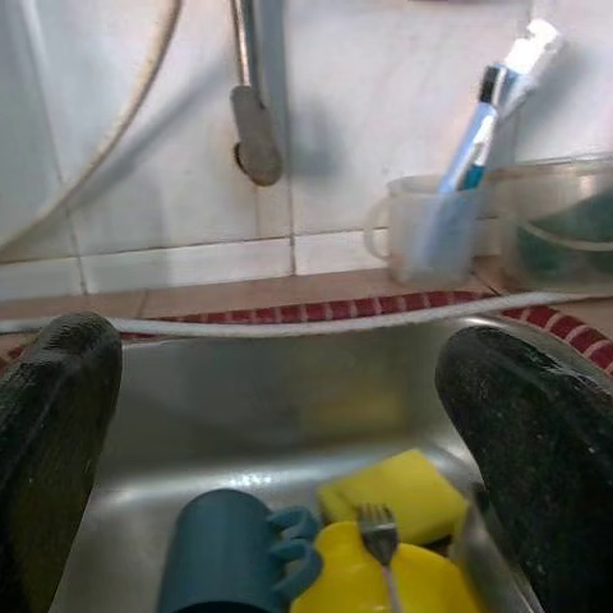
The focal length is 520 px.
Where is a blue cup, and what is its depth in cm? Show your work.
Location: (220, 556)
Edges: (167, 551), (316, 551)
Apparent span = 316 - 167 = 149 px
Actual span ~ 9.6 cm
Distance from the camera = focal length * actual span / apparent span = 520 * 9.6 / 149 = 33.5 cm
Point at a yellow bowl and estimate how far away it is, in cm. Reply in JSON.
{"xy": [378, 589], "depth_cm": 29.0}
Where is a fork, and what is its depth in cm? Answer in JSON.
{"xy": [383, 538], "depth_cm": 31.6}
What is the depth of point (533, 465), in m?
0.075
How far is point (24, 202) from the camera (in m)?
0.433
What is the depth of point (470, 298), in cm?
39.6
